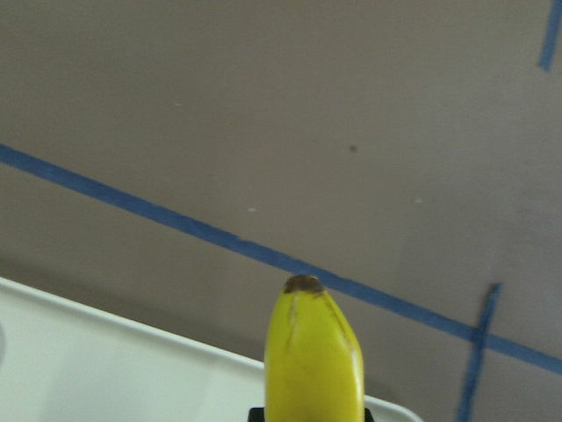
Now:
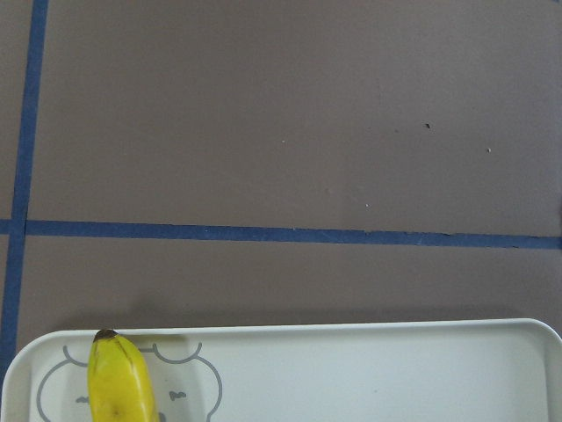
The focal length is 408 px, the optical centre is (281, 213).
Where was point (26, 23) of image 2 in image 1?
out of view
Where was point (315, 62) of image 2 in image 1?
[173, 25]
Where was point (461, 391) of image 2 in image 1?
out of view
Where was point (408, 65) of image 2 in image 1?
[278, 72]
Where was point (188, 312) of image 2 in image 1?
out of view
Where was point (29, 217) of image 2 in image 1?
out of view
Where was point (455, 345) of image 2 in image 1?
[189, 394]
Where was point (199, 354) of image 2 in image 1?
out of view
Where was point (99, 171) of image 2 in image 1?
out of view
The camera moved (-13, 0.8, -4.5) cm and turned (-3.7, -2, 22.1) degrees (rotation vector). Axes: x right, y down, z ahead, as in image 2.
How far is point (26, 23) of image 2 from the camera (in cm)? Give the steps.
In image 1: out of view, so can't triangulate
Depth by eye: about 27.8 cm
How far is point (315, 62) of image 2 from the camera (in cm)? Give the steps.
In image 1: (173, 25)
Lens distortion: small
Corrected for the turn = (173, 25) rotated by (3.7, 2, -22.1) degrees = (116, 49)
Shift in x = 116 - 315 = -199 px
Pixels from centre = 116 - 281 = -165 px
Depth = (focal length * move right - pixels from centre * move ahead) / shift = (408 * (-13) - (-165) * (-4.5)) / (-199) = (-5304 - 742.5) / (-199) = -6046.5 / (-199) = 30.4 cm
